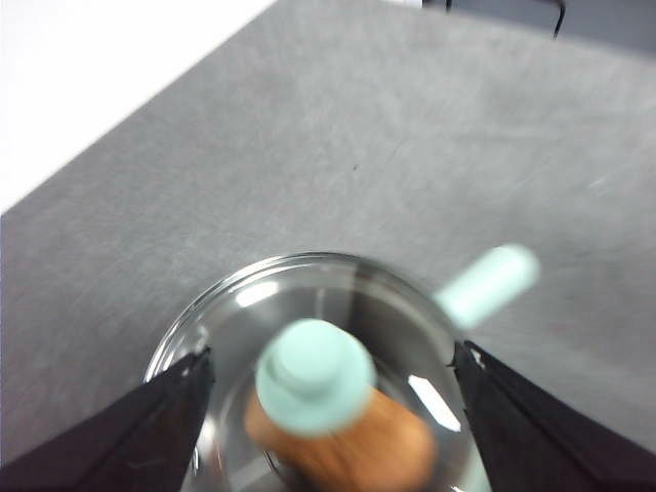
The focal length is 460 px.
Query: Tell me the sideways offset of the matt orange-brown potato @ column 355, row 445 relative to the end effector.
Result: 0.8 centimetres to the right
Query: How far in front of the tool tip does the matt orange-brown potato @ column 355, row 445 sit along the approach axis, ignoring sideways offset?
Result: Around 5.9 centimetres
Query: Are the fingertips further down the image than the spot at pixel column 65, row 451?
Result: No
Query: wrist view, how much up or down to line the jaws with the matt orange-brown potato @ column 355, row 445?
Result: 8.5 centimetres down
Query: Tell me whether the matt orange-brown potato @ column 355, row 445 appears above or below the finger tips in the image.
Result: Below
